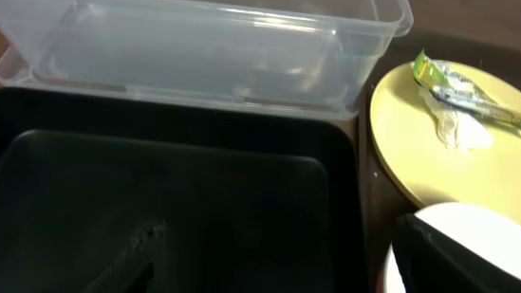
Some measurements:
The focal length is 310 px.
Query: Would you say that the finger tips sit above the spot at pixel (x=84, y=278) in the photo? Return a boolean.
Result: True.
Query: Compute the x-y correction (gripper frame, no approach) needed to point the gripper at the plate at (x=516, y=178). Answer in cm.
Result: Right by 20.6 centimeters and down by 8.8 centimeters.
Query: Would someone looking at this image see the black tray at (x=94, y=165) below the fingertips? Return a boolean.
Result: False.
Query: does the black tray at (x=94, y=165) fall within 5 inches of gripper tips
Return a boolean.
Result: False
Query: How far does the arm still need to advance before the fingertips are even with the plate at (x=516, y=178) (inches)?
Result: 5.8 inches.
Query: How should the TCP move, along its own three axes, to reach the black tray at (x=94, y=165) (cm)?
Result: Left by 13.8 centimeters, down by 5.8 centimeters and forward by 12.1 centimeters.
